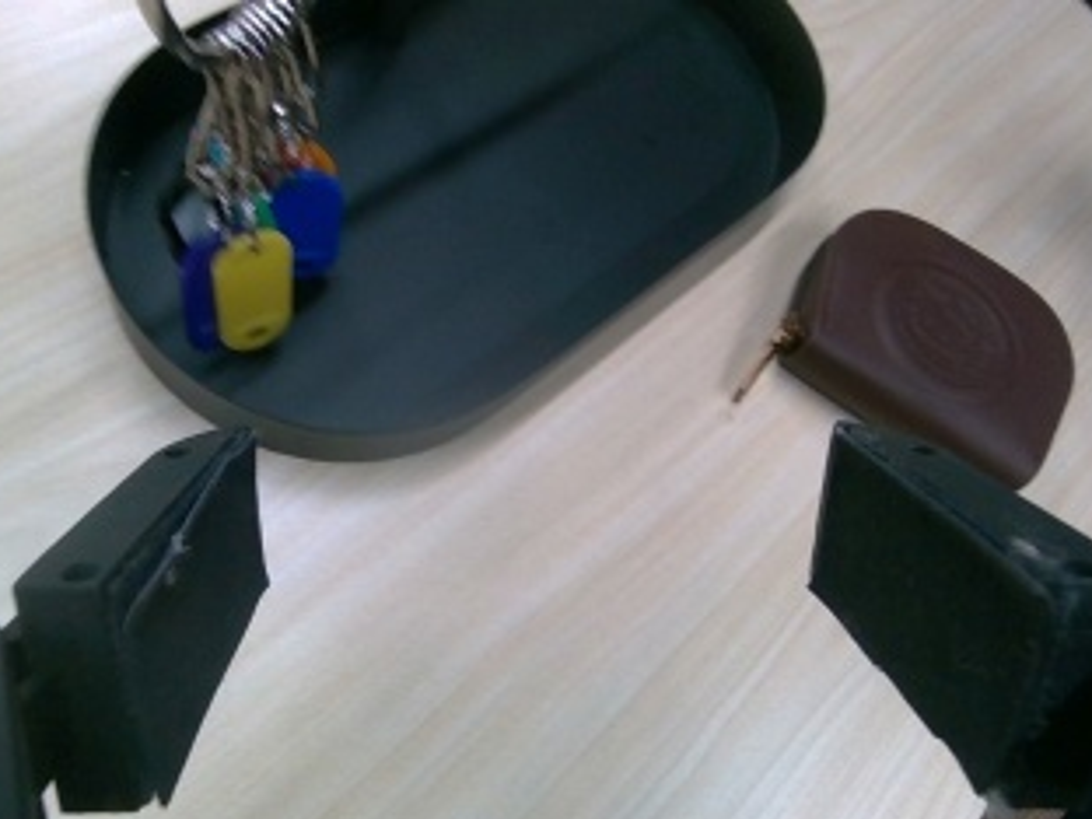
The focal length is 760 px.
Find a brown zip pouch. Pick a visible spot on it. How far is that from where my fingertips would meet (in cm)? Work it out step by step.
Where the fingertips would meet: at (530, 470), depth: about 11.4 cm
Brown zip pouch: at (922, 337), depth: about 27.7 cm
Forward = object depth - fingertip depth = 27.7 - 11.4 = 16.3 cm
Right of the fingertips: about 15.8 cm
Down from the fingertips: about -3.8 cm
Total distance = sqrt(forward^2 + right^2 + down^2) = sqrt(16.3^2 + 15.8^2 + (-3.8)^2) = 23.0 cm
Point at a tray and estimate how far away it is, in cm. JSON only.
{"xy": [561, 134], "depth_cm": 29.6}
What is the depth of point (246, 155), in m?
0.179
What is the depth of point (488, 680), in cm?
22.1
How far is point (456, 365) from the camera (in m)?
0.253
